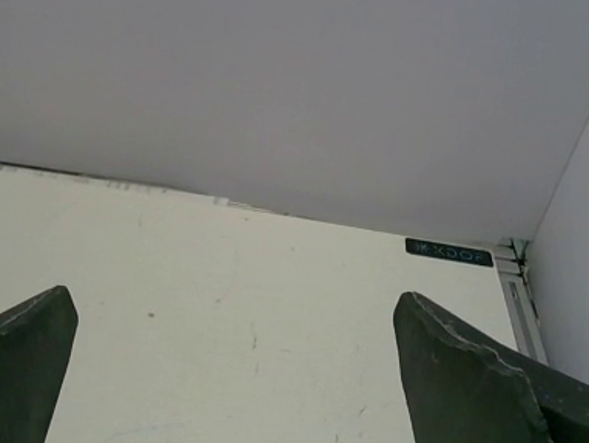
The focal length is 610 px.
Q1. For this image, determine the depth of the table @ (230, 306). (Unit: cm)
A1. 64.7 centimetres.

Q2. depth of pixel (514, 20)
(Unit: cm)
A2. 67.2 centimetres.

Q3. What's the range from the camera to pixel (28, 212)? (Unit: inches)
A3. 29.0 inches.

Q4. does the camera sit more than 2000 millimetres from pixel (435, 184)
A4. No.

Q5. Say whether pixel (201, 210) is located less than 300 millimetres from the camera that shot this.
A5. No.

